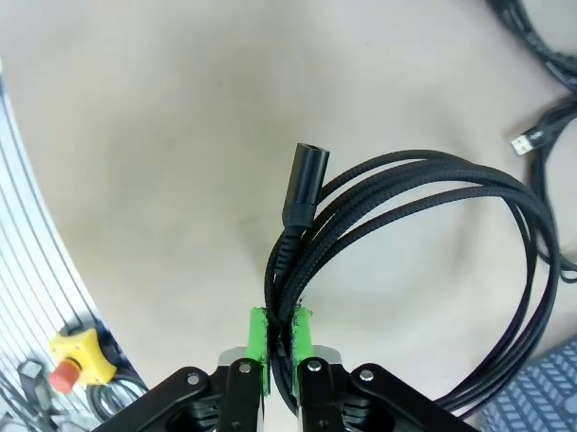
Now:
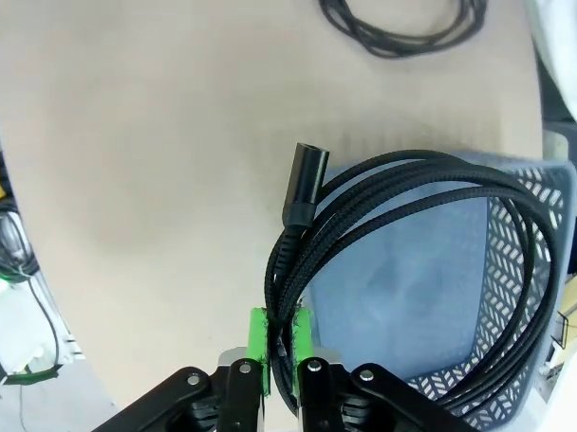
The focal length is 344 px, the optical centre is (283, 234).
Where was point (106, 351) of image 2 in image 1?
out of view
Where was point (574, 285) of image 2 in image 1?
out of view
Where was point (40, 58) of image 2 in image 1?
[191, 307]
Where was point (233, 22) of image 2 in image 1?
[456, 268]
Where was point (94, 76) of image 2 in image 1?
hidden
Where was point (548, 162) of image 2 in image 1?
out of view
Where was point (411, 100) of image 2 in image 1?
[576, 301]
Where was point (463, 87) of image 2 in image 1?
out of view
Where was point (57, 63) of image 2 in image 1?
[224, 317]
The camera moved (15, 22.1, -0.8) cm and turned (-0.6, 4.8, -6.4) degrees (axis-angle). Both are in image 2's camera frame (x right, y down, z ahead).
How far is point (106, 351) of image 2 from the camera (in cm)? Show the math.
Same point in image 1: out of view, so can't triangulate
Estimated depth ≈ 36.9 cm
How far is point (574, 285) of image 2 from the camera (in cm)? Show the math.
Same point in image 1: out of view, so can't triangulate
Estimated depth ≈ 129.9 cm
